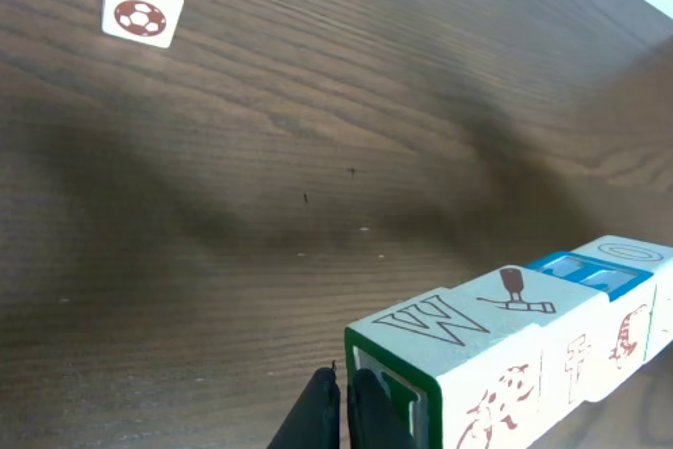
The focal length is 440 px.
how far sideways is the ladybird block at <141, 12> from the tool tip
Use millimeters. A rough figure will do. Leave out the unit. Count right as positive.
-89

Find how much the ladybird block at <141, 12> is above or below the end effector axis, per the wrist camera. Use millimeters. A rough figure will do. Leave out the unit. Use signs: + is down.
-76

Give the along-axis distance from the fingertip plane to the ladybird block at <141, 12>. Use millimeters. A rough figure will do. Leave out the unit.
141

